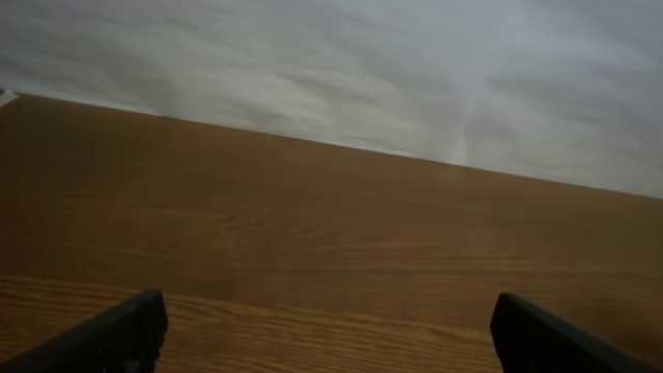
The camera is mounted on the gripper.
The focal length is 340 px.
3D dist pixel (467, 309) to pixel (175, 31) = 23 inches
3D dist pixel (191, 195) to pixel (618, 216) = 28 inches
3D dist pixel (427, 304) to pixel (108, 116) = 24 inches
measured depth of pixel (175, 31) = 21 inches
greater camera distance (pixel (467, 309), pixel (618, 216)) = pixel (618, 216)
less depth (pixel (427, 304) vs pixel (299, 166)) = pixel (427, 304)
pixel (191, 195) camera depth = 17 inches
